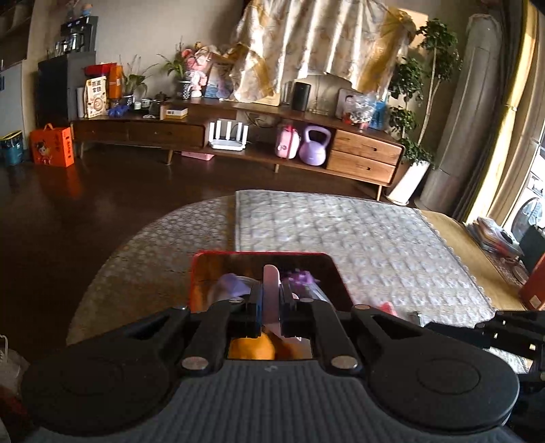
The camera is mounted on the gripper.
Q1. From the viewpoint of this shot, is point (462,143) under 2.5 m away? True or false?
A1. True.

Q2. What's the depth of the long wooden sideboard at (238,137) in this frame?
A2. 1.74 m, roughly.

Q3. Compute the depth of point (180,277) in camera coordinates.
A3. The depth is 0.35 m.

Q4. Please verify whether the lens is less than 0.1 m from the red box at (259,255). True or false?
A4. False.

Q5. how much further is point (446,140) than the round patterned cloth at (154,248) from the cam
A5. Looks like 1.16 m.

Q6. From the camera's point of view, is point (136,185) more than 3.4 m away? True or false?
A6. False.

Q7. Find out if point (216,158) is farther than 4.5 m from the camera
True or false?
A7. False.

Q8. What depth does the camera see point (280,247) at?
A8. I'd say 0.43 m.

